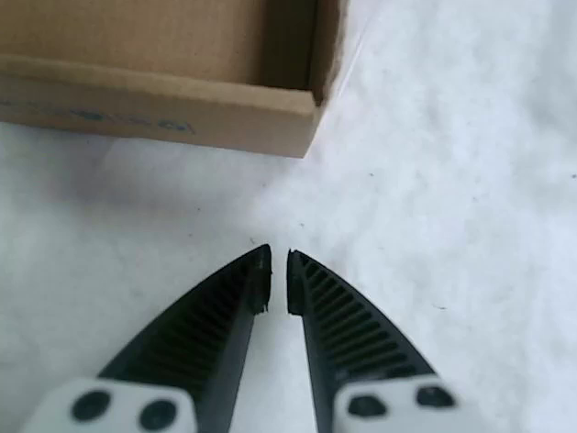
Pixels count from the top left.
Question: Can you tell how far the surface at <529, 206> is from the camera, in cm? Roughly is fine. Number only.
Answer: 16

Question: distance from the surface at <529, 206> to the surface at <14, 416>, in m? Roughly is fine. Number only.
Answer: 0.21

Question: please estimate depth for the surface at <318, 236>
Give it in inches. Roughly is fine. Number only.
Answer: 6

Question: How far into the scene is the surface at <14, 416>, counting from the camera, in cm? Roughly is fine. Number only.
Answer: 16

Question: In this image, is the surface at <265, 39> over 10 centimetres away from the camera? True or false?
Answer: True.

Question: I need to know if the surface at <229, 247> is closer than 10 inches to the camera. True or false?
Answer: True.

